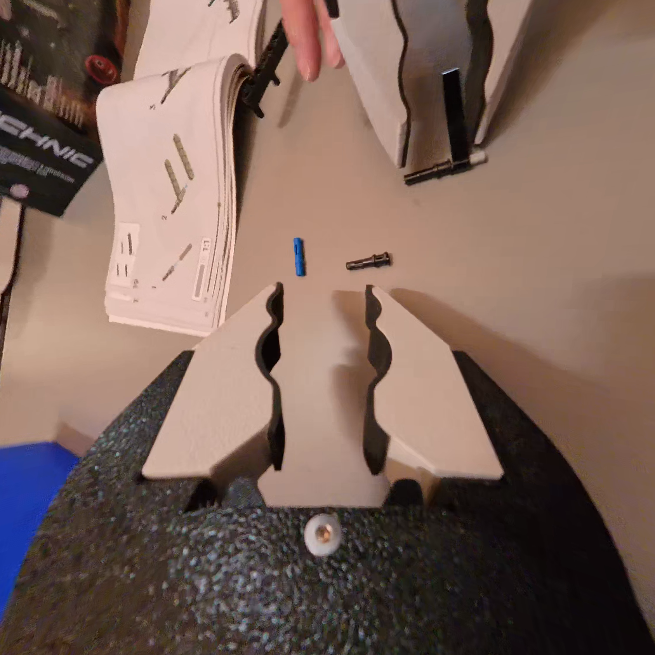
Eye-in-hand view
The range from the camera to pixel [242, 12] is 224 millimetres.
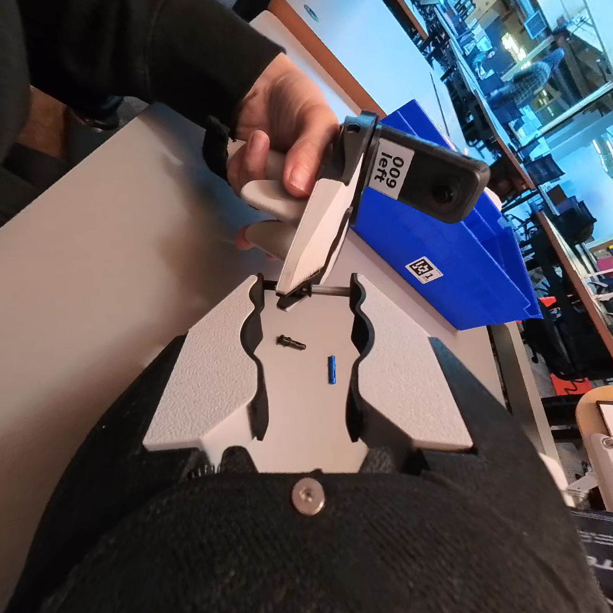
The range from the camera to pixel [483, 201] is 463 millimetres.
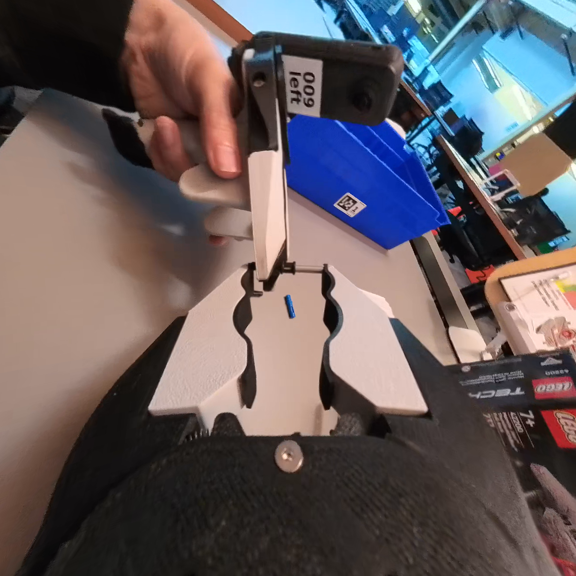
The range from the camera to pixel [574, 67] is 4465 millimetres.
